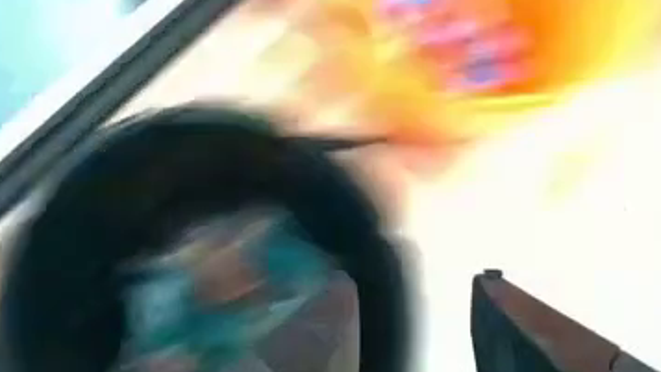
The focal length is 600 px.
Tell me whether the black bucket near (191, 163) is left or right of the end effector. Left
How far forward, along the gripper's axis, is the black bucket from the tips of the jaws? 19.3 cm
